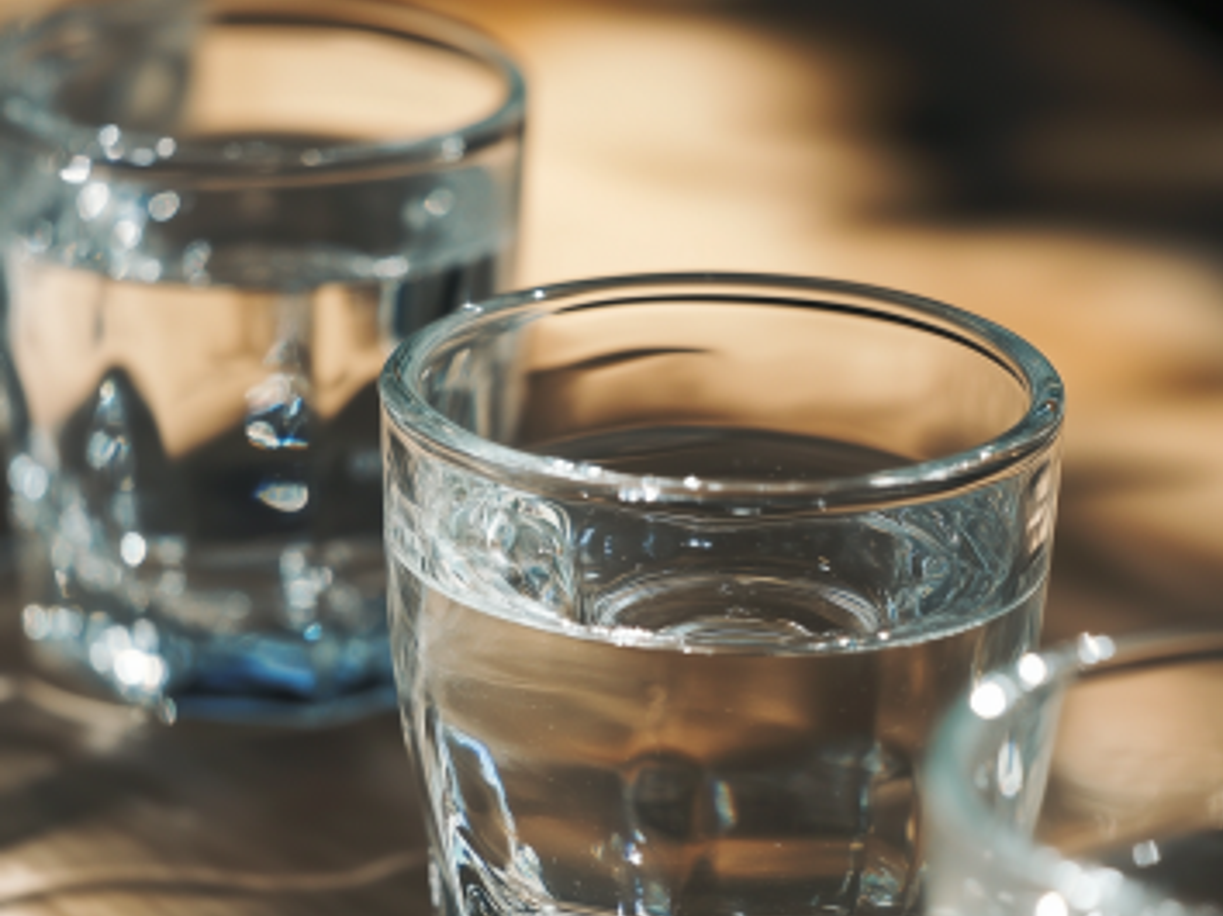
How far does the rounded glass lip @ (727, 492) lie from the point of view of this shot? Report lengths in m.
Approximately 0.518 metres
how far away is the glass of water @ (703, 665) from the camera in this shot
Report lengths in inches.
Approximately 20.9 inches
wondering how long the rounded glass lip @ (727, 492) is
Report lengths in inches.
Approximately 3.2 inches
